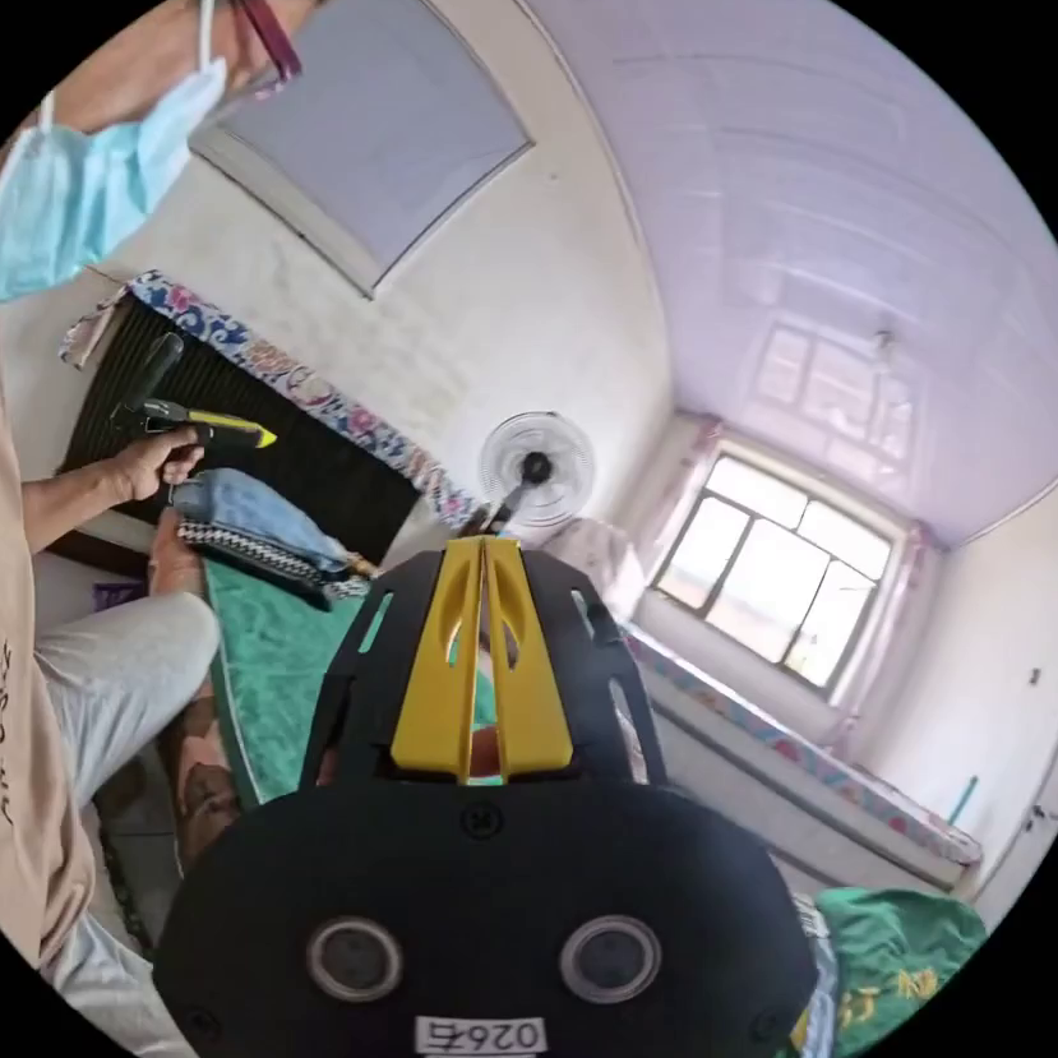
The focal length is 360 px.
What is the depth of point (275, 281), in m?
1.387
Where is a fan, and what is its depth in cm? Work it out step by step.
Pixel: (539, 465)
Opposite edges: (532, 413), (542, 526)
Apparent span = √((542 − 532)² + (526 − 413)²) = 113 px
Actual span ≈ 67.9 cm
Depth = focal length × actual span ÷ apparent span = 360 × 67.9 ÷ 113 = 216.3 cm
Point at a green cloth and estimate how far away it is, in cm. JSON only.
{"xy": [275, 652], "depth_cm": 81.4}
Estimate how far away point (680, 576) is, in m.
4.449
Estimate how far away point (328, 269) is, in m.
1.530
